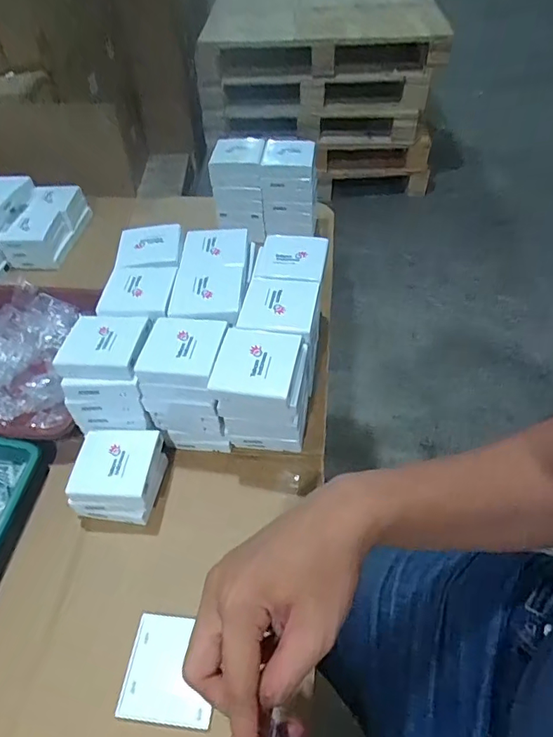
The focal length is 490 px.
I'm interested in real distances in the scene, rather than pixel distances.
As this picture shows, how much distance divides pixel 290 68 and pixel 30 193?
100.1 centimetres

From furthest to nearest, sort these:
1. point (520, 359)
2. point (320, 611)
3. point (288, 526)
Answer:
point (520, 359) → point (288, 526) → point (320, 611)

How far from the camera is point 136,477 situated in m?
0.530

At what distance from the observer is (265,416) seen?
536 mm

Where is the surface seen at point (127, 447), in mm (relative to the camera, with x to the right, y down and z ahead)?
(-168, 89, 551)

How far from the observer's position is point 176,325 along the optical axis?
1.824ft

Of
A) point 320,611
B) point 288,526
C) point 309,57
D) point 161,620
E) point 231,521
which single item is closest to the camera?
point 320,611

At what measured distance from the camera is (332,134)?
1.915 meters

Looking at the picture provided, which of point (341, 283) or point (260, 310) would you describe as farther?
point (341, 283)

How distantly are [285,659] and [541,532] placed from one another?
224 millimetres

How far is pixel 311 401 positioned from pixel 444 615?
311mm

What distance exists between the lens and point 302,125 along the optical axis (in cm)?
188.7

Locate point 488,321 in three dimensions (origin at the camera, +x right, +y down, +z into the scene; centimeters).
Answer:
(76.3, -17.0, 175.7)

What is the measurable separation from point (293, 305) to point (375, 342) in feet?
3.487

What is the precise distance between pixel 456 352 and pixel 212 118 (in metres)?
1.245

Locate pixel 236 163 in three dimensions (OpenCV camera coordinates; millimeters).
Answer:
(-62, -316, 754)

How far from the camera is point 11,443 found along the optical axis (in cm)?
59.2

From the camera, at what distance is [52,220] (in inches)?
33.86

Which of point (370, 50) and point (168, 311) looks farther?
point (370, 50)

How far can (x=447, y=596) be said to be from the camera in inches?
17.29

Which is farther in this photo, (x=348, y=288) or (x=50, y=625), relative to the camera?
(x=348, y=288)

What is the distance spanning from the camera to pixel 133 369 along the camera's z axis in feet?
1.722

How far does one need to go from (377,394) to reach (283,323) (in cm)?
106.2
